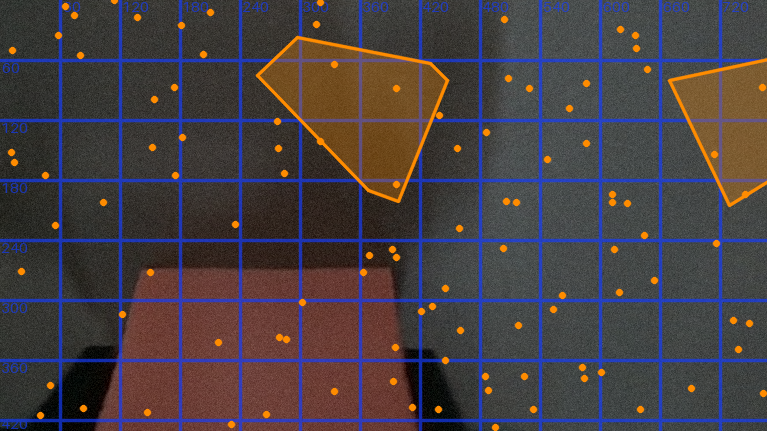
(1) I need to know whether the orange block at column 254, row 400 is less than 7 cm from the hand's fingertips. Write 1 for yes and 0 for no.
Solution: 1
